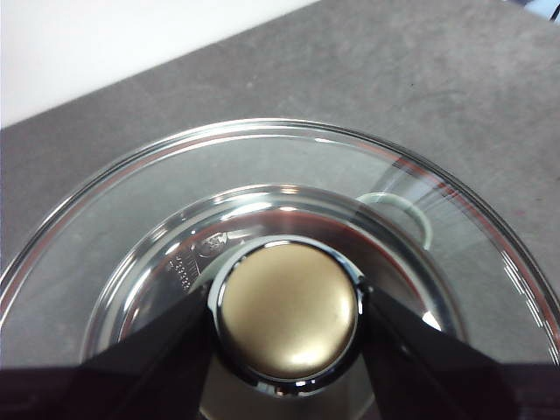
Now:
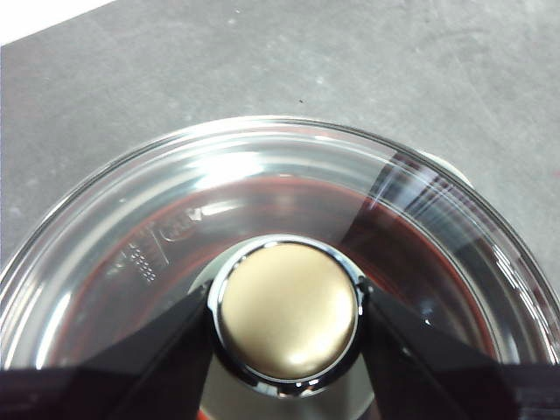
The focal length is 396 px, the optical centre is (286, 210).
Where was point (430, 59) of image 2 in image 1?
[413, 117]
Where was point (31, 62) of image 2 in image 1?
[87, 117]
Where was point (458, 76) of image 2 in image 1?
[437, 130]
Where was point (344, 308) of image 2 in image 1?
moved
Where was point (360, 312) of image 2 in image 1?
moved
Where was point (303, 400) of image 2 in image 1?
moved
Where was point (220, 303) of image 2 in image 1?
moved
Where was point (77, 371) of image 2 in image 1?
on the gripper
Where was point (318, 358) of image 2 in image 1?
moved
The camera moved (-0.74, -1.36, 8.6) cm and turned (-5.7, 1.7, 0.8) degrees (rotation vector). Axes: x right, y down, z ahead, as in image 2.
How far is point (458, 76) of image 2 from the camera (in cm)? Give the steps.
Match in image 1: (437, 130)
Lens distortion: small
Without the rotation = (437, 130) rotated by (5.7, -1.7, -0.8) degrees = (426, 87)
Shift in x = 426 - 458 = -32 px
Pixels from centre = 426 - 286 = 140 px
Depth = (focal length * move right - pixels from centre * move ahead) / shift = (396 * (-0.74) - 140 * 8.6) / (-32) = (-293.04 - 1204) / (-32) = -1497.04 / (-32) = 46.8 cm
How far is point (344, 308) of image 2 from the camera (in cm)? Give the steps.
Match in image 1: it moved, so can't triangulate
Depth by eye ≈ 10.9 cm
